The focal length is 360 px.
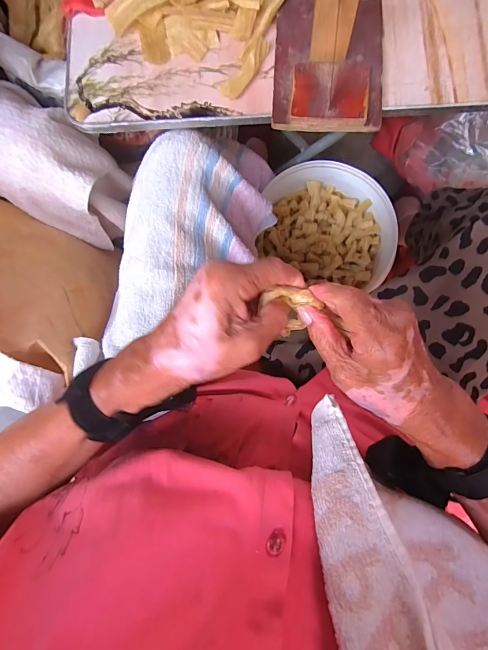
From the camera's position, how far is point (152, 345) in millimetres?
242

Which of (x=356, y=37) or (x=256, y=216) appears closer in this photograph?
(x=356, y=37)

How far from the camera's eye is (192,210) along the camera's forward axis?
1.417 ft

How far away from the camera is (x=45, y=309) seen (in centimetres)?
42.1

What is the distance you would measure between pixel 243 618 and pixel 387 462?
0.488 ft

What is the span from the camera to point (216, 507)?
23.3 cm

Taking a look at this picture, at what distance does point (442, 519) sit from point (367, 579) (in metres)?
0.085

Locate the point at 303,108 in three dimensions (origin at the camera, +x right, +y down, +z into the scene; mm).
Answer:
(64, -230, 369)

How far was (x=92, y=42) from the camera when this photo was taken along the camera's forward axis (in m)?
0.440

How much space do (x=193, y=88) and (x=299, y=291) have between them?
315 millimetres

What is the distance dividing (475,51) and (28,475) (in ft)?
1.974

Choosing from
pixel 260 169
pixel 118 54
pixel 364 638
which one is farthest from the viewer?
pixel 260 169

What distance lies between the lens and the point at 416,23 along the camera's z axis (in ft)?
1.291

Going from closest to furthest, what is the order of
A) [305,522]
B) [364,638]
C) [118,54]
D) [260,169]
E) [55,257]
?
[364,638] < [305,522] < [118,54] < [55,257] < [260,169]

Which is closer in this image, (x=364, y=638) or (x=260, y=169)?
(x=364, y=638)

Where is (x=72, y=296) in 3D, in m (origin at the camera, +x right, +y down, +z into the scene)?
(-0.218, -0.037, 0.466)

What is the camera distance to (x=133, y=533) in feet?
0.727

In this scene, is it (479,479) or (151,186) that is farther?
(151,186)

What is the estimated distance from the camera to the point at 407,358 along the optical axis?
20.9cm

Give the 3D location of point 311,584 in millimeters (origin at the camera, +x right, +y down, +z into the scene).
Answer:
(40, 152, 212)

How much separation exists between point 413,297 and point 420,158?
1.824 ft

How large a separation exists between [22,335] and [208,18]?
41.4 centimetres

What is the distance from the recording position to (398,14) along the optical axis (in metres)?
0.396
